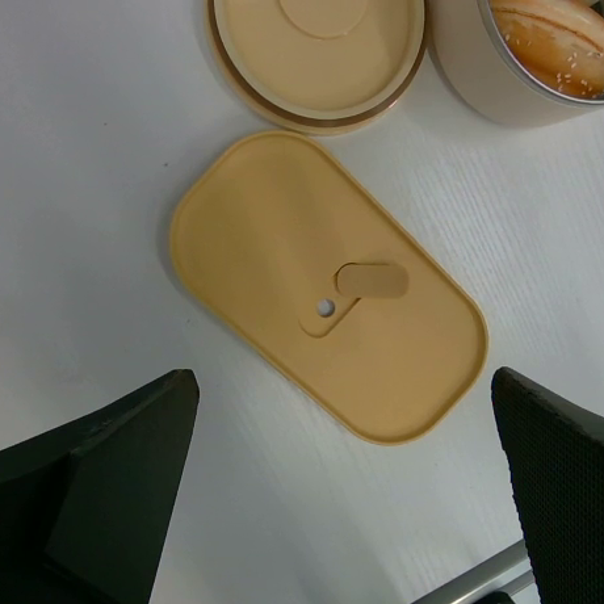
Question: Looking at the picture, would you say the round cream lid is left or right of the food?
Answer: Left.

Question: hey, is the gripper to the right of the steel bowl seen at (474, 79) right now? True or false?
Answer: False.

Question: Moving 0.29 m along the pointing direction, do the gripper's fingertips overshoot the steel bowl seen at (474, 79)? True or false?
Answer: True.

